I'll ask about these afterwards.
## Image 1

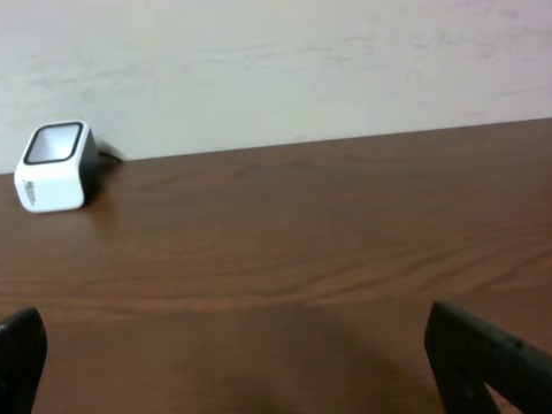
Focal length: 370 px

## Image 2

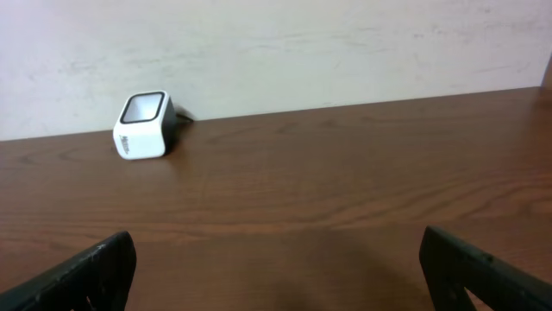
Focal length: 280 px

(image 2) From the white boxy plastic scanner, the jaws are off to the right as seen in the photo.
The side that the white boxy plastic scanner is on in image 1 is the left.
